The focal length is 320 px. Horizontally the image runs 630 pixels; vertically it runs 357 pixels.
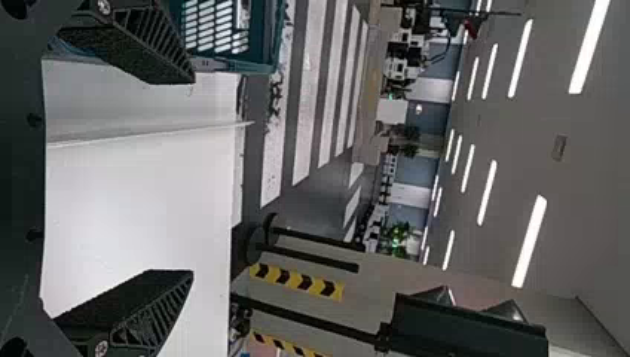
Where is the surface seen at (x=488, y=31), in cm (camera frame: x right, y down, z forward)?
(463.3, -389.0, 856.6)

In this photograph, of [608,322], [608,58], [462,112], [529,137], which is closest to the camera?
[608,322]

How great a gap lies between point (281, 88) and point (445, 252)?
25.210ft

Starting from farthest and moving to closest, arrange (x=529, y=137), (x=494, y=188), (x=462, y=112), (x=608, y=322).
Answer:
(x=462, y=112), (x=494, y=188), (x=529, y=137), (x=608, y=322)

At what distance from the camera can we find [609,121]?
2.727 metres

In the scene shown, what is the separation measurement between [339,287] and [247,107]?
152.1cm

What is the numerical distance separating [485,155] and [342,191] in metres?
3.170

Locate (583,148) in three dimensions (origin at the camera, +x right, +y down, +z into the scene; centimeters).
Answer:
(255.9, -27.7, 304.7)

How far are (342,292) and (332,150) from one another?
2641mm

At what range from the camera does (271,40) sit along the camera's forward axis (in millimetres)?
423

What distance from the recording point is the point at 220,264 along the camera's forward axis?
0.696 metres

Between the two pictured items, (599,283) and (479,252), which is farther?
(479,252)

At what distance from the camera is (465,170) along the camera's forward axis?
8318mm

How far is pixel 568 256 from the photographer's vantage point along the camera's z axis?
297.2cm

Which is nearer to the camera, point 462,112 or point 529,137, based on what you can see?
point 529,137

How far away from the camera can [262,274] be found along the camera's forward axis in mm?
2680

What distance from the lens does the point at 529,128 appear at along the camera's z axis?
449.6 centimetres

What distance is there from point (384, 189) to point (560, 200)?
11.398 meters

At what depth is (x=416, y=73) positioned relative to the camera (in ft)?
30.550

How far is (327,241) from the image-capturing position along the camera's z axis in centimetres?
290.0

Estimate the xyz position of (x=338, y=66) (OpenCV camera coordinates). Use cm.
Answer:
(30.8, -149.6, 434.4)

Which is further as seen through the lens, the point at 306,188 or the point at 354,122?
the point at 354,122

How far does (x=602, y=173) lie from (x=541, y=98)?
1993 mm
